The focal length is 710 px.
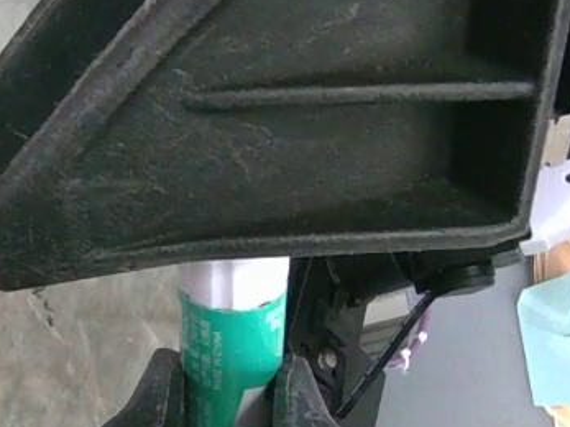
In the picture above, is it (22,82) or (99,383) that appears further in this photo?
(99,383)

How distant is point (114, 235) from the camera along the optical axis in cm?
9.9

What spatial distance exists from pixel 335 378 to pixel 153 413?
40.2 centimetres

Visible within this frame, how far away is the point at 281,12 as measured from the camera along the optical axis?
98 millimetres

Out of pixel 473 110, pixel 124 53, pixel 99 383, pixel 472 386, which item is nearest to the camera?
pixel 124 53

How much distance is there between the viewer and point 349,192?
113 millimetres

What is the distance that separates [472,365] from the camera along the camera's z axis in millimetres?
669

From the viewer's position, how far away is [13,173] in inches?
3.69

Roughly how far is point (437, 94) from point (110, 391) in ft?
0.993

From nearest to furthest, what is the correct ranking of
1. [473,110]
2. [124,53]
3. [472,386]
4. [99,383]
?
1. [124,53]
2. [473,110]
3. [99,383]
4. [472,386]

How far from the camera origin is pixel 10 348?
329mm

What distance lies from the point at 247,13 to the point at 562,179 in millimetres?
367

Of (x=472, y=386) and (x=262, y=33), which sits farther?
(x=472, y=386)

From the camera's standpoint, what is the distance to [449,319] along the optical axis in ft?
2.167

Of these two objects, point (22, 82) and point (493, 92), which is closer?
point (493, 92)

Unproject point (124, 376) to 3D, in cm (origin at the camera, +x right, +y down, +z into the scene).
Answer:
(-8.6, 8.8, 37.2)

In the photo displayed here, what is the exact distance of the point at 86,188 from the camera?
0.313 ft

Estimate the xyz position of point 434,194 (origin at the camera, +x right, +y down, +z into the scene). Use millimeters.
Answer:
(24, -3, 116)

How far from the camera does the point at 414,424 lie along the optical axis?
563mm

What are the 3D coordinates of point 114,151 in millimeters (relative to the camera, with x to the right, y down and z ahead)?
(-23, -8, 95)

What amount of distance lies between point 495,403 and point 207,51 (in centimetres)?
65.9

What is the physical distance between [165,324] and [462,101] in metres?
0.317

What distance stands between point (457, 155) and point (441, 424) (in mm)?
523
